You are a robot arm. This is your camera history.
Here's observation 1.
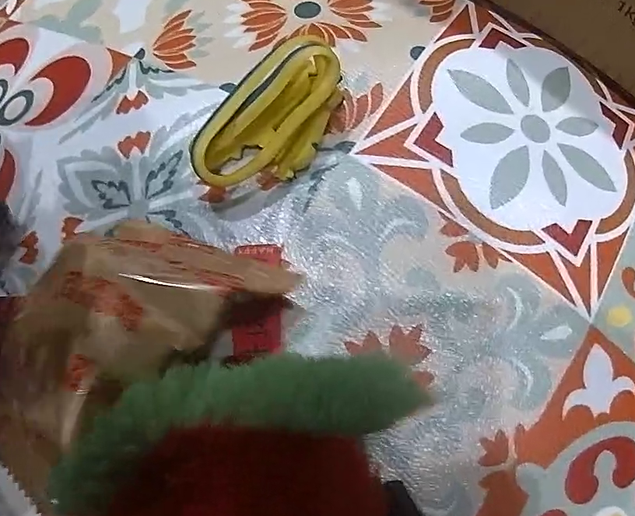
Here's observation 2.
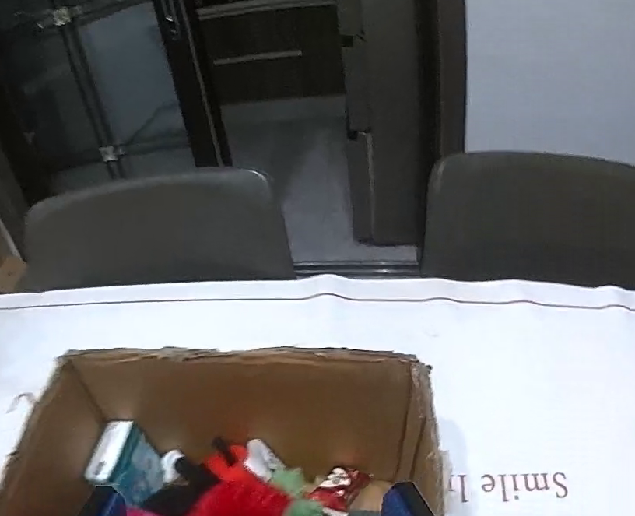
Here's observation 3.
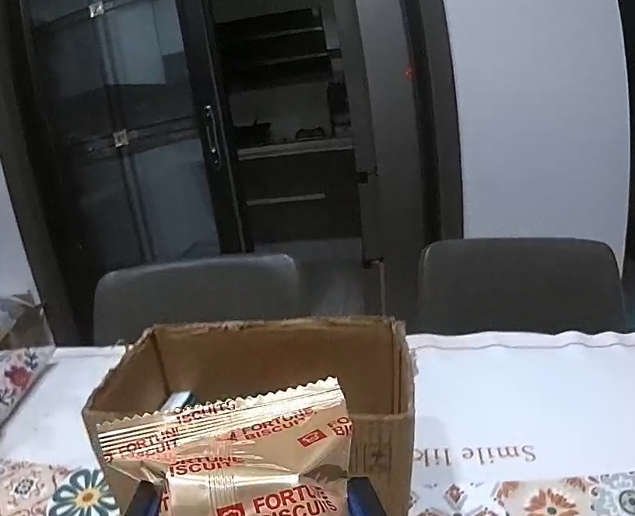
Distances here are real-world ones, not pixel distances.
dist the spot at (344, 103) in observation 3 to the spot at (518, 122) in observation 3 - 94.0 in
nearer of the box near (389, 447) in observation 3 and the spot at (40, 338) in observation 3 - the box near (389, 447) in observation 3
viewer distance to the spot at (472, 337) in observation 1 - 5.2 in
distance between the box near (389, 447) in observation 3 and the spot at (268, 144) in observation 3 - 130.0 in
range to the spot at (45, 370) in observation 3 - 27.0 in
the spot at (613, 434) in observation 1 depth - 4.8 in
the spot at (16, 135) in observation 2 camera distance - 56.0 in
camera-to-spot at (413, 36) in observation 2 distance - 52.3 in
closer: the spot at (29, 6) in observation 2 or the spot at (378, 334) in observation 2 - the spot at (378, 334) in observation 2
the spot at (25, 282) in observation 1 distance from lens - 5.6 in
